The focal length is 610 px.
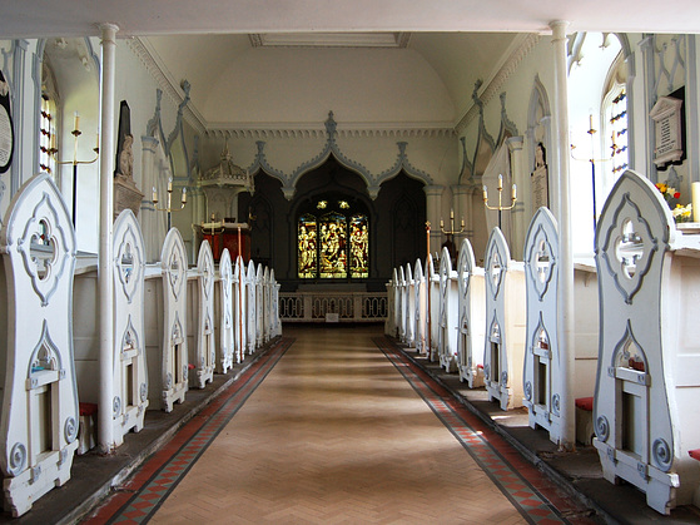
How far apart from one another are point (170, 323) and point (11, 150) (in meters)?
3.61

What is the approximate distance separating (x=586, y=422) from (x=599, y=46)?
7659mm

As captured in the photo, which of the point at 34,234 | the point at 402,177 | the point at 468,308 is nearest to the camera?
the point at 34,234

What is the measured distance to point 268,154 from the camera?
16787 millimetres

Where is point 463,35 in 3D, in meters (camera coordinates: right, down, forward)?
(2.49, -4.96, 13.34)

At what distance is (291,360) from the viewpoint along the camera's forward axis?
894 centimetres

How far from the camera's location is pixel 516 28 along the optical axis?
377 cm

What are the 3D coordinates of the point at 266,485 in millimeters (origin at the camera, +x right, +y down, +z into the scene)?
(-432, 1148, 3119)

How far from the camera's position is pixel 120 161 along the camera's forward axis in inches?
390

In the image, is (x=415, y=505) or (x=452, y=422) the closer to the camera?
(x=415, y=505)

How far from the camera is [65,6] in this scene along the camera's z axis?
3.24m

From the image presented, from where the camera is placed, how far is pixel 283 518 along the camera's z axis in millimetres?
2651

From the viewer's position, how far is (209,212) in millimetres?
15961

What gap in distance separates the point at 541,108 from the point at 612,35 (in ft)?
6.96

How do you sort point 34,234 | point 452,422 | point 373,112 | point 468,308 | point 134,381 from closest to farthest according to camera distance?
point 34,234, point 134,381, point 452,422, point 468,308, point 373,112

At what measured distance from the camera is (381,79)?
16802mm

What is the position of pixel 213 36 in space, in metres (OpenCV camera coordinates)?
(-3.18, -5.25, 14.09)

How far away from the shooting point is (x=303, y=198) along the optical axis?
2035 centimetres

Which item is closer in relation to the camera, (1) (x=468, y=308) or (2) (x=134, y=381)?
(2) (x=134, y=381)

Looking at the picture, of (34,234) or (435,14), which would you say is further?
(435,14)

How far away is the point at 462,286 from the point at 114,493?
372 cm

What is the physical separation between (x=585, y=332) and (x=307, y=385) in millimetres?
3529

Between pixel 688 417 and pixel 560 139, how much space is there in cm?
175
